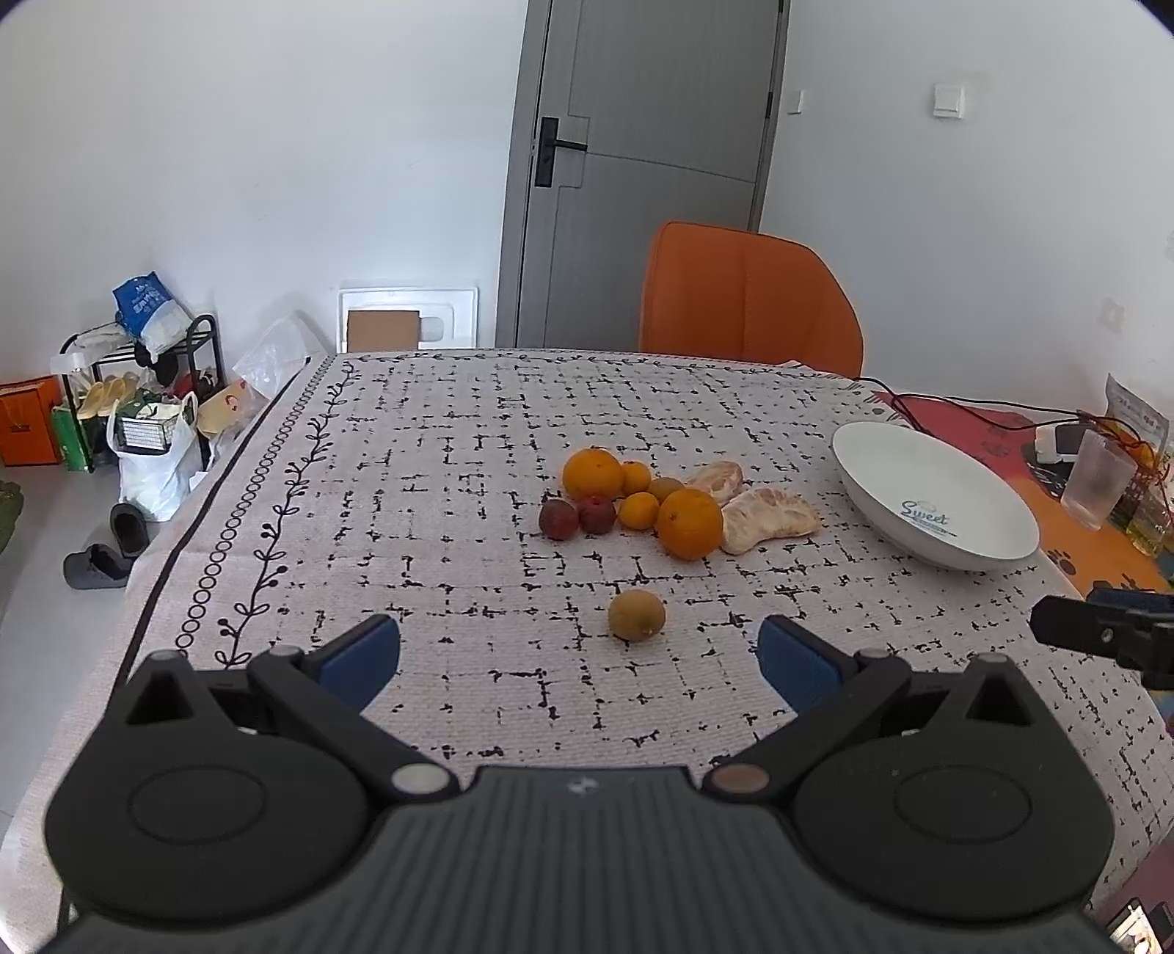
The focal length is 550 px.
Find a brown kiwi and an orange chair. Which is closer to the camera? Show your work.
Brown kiwi: at (636, 615), depth ≈ 26.0 cm
Orange chair: at (748, 301), depth ≈ 92.0 cm
Comparison: 26.0 < 92.0
Closer to the camera: brown kiwi
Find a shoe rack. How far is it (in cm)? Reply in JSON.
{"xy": [194, 340], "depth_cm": 144.7}
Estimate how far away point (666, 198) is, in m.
1.623
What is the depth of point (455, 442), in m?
0.408
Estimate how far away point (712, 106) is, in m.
1.461
